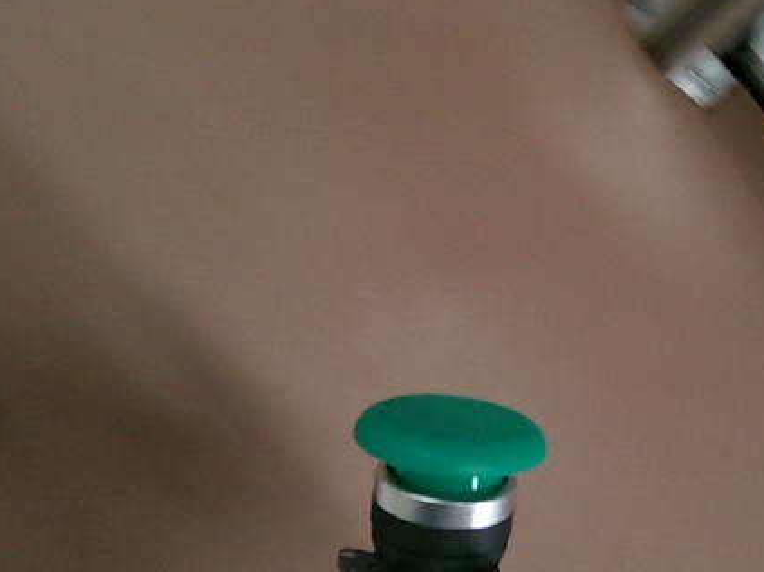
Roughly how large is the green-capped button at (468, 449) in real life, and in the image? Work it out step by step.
Real size ≈ 3.7 cm
Edge pixels: (357, 439), (544, 456)
Size in the image = √((544 - 357)² + (456 - 439)²) = 188 px
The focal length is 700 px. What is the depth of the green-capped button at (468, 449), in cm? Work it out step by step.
Depth = focal length × real size / size in the image = 700 × 3.7 / 188 = 13.8 cm
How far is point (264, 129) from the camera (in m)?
0.369
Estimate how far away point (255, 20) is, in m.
0.369
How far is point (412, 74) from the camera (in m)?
0.390
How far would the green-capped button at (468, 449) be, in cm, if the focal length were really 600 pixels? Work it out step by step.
Depth = focal length × real size / size in the image = 600 × 3.7 / 188 = 11.8 cm
